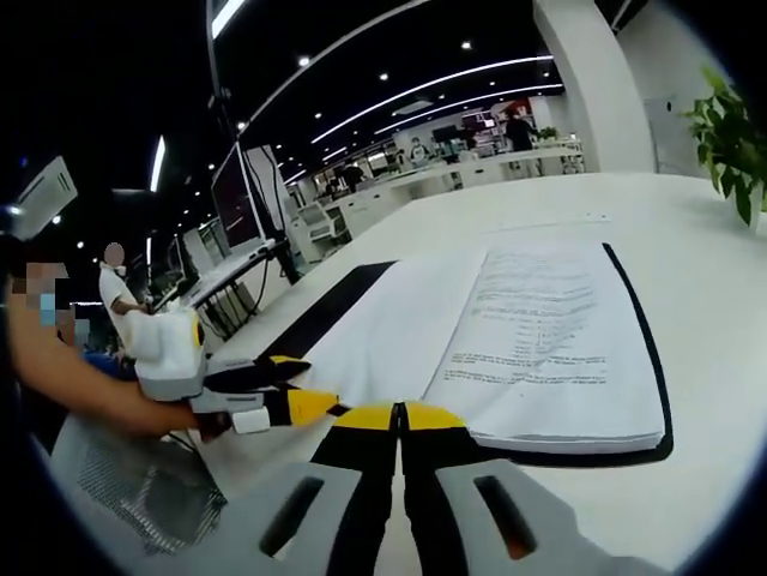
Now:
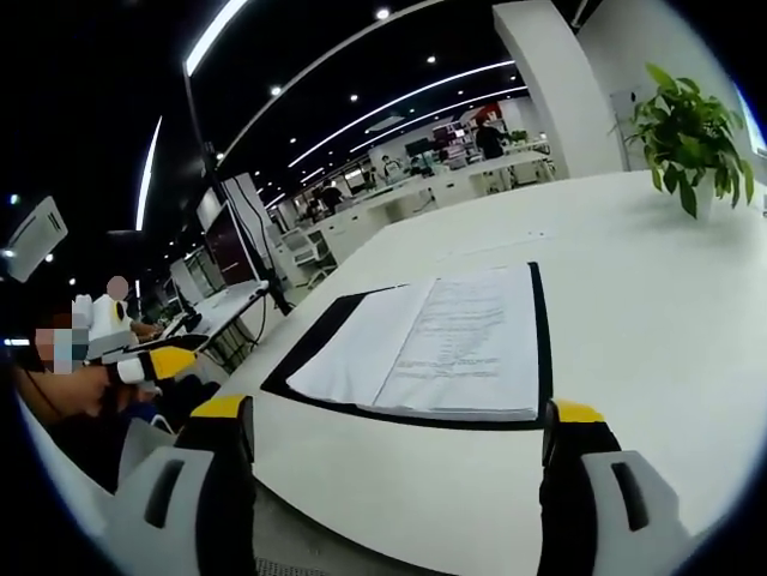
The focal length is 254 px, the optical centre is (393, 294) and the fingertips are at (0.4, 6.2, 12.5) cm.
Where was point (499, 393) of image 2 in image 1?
[617, 410]
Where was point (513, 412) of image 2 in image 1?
[638, 439]
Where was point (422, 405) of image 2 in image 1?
[502, 428]
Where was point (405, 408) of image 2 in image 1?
[472, 432]
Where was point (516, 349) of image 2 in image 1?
[623, 345]
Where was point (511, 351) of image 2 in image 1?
[617, 347]
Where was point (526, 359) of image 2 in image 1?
[640, 360]
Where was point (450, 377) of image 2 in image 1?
[538, 383]
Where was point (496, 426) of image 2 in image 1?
[612, 462]
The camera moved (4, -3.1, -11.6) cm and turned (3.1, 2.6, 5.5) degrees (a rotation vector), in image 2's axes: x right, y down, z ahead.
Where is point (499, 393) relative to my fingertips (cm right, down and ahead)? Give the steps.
In image 1: (617, 410)
Lens distortion: too large to triangulate
Depth by eye ~ 21.9 cm
Right of the camera ~ 10.3 cm
Down from the camera ~ 9.6 cm
Offset = (right, down, depth) - fingertips = (10.3, 9.6, 21.9) - (0.4, 6.2, 12.5) = (9.9, 3.4, 9.4) cm
Between the fingers? no
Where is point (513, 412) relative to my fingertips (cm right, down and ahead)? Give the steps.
In image 1: (638, 439)
Lens distortion: too large to triangulate
Depth by eye ~ 19.5 cm
Right of the camera ~ 10.9 cm
Down from the camera ~ 10.7 cm
Offset = (right, down, depth) - fingertips = (10.9, 10.7, 19.5) - (0.4, 6.2, 12.5) = (10.5, 4.5, 7.0) cm
Between the fingers? no
